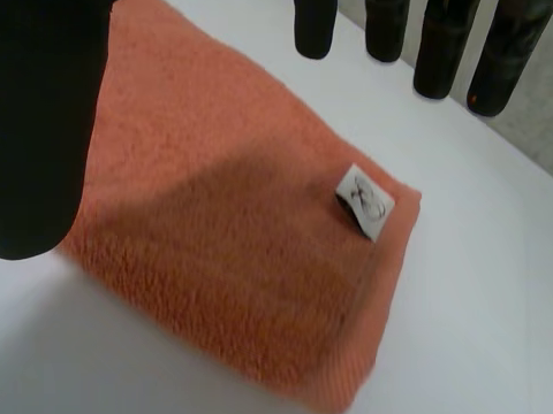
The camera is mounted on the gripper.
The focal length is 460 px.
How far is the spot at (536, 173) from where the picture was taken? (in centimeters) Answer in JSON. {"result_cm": 56.2}
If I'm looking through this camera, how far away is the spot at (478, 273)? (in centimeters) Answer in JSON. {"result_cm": 28.9}
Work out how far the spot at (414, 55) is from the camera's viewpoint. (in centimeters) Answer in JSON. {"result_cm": 59.9}
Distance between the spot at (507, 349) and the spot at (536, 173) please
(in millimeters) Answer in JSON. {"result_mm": 393}
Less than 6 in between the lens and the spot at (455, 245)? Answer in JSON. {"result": false}
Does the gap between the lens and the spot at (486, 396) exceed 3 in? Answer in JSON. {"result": true}
